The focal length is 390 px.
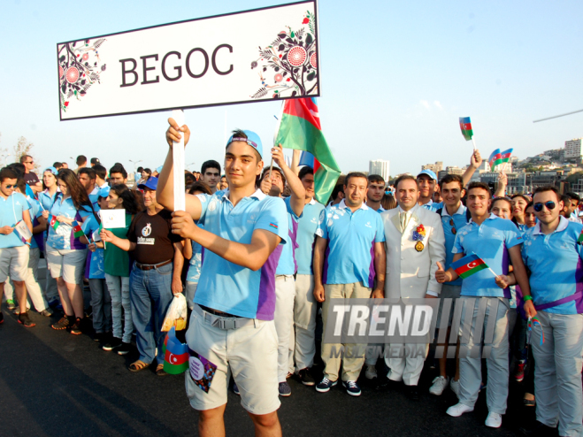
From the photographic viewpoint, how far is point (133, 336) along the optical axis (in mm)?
5694

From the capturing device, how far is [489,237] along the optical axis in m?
3.75

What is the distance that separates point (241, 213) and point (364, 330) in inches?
105

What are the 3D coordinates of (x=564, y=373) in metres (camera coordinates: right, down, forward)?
(2.29, 1.30, 3.26)

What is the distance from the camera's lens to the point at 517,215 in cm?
561

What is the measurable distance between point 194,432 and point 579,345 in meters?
3.31

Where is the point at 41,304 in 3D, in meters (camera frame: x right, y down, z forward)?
(-4.09, 1.41, 6.38)

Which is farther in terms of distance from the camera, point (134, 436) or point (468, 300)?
point (468, 300)

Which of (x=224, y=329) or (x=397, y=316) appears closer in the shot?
(x=224, y=329)

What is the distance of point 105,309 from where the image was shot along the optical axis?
5.48m

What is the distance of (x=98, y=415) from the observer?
3.49m

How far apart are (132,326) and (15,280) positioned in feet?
7.98

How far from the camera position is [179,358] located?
2536 millimetres

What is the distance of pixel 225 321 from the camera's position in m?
2.32

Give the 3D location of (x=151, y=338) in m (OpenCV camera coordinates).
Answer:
(-1.65, 1.42, 4.62)

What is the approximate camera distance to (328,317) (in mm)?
4281

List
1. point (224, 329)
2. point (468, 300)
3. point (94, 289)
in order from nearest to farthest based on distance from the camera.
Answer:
point (224, 329)
point (468, 300)
point (94, 289)

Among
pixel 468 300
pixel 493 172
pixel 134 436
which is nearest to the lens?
pixel 134 436

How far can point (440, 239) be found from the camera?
422cm

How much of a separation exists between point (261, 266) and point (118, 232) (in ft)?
11.3

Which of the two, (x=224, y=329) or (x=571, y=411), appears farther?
(x=571, y=411)

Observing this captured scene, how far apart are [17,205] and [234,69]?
548 centimetres

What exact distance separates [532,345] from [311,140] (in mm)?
2992
